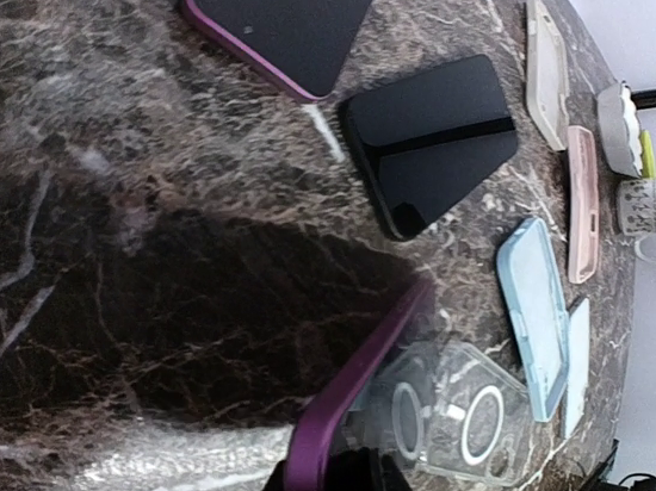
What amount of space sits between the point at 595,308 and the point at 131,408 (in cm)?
49.4

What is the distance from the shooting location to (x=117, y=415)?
0.364ft

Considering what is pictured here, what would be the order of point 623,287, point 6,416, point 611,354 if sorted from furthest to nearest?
1. point 623,287
2. point 611,354
3. point 6,416

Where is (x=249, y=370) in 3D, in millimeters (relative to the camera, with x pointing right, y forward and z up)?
(-28, 142, -45)

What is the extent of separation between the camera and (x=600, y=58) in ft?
1.74

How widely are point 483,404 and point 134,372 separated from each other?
21.8 centimetres

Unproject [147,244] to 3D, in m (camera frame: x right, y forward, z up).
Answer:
(-0.057, 0.121, 0.000)

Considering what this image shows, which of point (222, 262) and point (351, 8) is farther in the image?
point (351, 8)

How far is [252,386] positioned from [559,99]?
1.232 ft

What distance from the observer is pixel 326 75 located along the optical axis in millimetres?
154

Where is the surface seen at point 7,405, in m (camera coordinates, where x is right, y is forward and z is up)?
(-0.096, 0.089, -0.047)

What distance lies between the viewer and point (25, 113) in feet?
0.31

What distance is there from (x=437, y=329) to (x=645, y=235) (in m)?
0.50

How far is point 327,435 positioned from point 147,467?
0.09 meters

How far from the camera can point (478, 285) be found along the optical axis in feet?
0.78

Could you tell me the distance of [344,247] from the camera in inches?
6.73

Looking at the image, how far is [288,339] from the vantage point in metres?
0.15

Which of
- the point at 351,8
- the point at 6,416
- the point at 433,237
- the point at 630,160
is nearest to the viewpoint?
the point at 6,416

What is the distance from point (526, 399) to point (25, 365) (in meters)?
0.33

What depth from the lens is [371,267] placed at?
180 millimetres

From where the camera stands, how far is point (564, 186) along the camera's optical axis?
0.34 meters

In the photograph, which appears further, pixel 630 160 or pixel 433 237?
pixel 630 160
